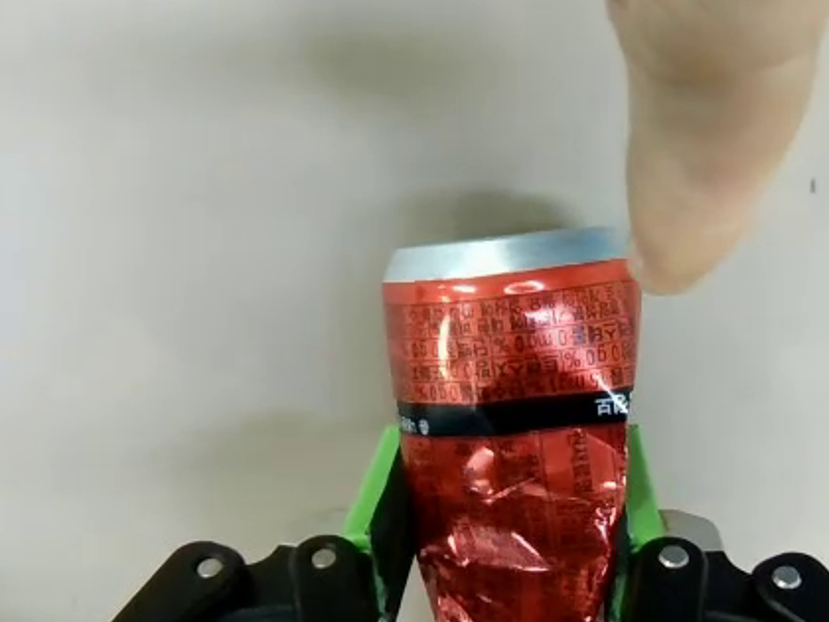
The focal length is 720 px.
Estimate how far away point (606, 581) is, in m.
0.122
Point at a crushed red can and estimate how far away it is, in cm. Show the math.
Position in the image: (512, 330)
Opposite edges: (412, 486), (624, 468)
Apparent size = √((624 − 412)² + (486 − 468)²) = 213 px
Physical size ≈ 3.8 cm
Depth = focal length × physical size ÷ apparent size = 720 × 3.8 ÷ 213 = 12.8 cm
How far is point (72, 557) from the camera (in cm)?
15.9
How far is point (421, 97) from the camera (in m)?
0.155
